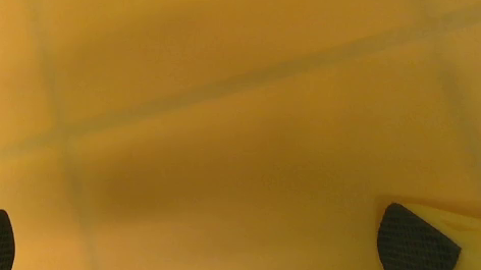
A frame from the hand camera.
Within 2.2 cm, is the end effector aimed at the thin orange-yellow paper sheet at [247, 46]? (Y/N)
N
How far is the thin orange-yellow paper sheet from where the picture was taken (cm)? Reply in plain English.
It's about 10.5 cm away.
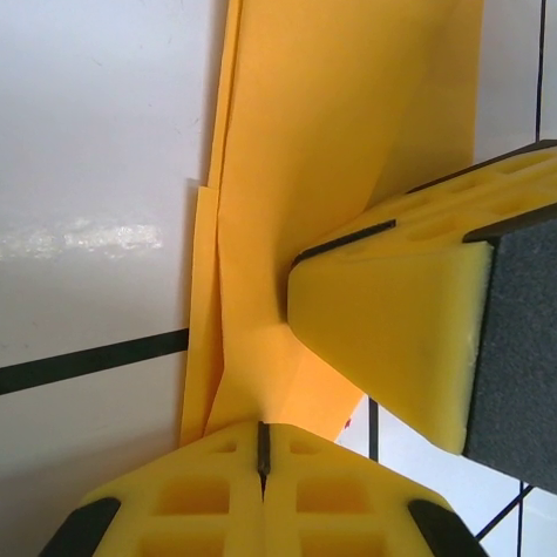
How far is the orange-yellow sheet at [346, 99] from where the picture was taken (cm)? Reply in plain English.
It's about 10.3 cm away.
